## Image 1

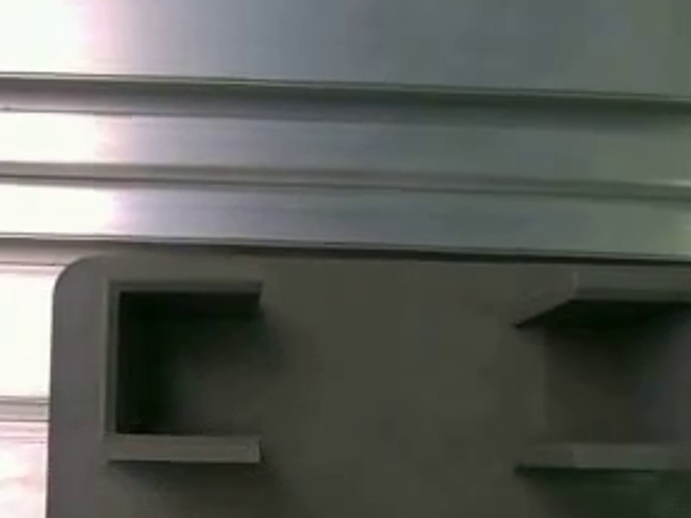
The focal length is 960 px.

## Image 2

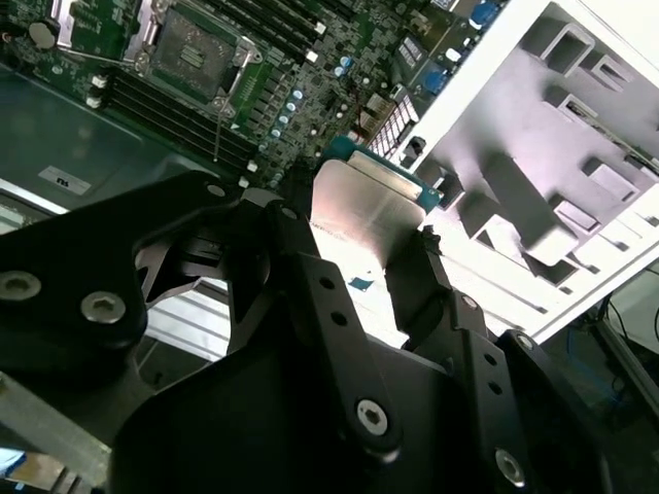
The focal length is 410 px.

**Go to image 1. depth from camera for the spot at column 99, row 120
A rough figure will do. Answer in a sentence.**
Its depth is about 24cm.

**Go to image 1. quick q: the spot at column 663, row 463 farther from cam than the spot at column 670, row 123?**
No

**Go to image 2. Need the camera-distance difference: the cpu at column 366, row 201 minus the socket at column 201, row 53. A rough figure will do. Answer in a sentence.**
I'd say -20cm.

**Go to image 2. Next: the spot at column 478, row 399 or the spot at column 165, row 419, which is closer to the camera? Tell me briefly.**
the spot at column 165, row 419

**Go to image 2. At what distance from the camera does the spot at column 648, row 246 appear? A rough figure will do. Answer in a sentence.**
The depth is 46cm.

